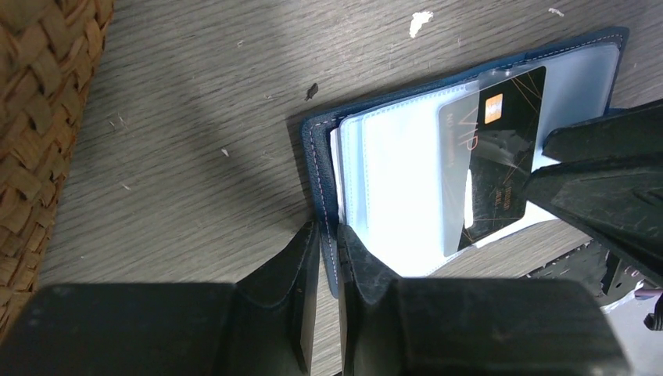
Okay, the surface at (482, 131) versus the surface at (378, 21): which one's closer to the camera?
the surface at (378, 21)
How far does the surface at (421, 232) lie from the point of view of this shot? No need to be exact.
approx. 16 cm
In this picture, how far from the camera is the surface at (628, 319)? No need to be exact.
approx. 37 cm
